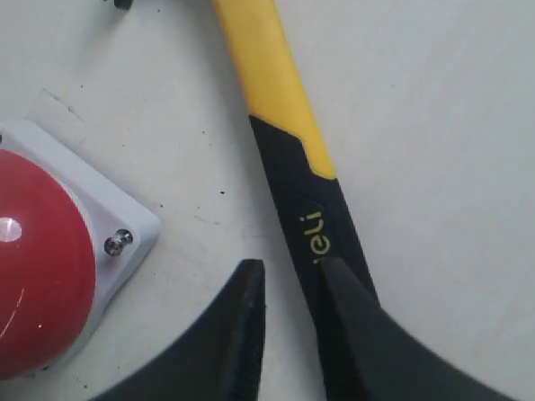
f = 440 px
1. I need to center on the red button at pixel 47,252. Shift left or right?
For the red button at pixel 47,252, it's left.
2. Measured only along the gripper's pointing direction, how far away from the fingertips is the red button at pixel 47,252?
0.036 meters more.
